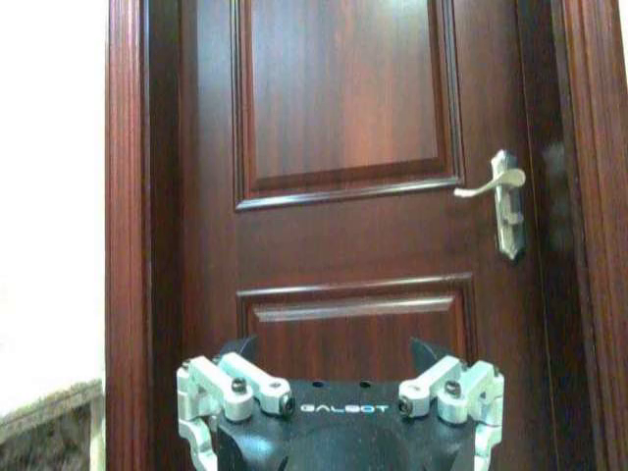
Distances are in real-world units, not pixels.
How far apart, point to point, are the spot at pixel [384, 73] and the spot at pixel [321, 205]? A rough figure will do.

~0.23 m

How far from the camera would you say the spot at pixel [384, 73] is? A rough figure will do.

~0.63 m

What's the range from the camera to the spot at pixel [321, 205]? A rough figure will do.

~0.63 m

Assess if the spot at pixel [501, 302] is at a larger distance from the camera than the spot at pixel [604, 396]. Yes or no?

Yes

